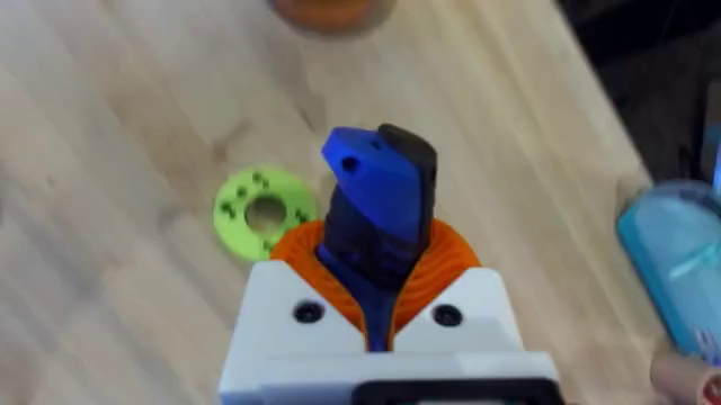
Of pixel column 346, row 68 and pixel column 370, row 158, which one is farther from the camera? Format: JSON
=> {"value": "pixel column 346, row 68"}
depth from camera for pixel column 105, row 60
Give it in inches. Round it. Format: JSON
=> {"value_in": 14}
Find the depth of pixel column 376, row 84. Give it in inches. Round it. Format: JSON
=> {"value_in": 16}
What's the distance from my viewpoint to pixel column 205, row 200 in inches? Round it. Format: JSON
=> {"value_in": 15}
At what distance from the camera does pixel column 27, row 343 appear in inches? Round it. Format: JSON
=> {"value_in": 13}
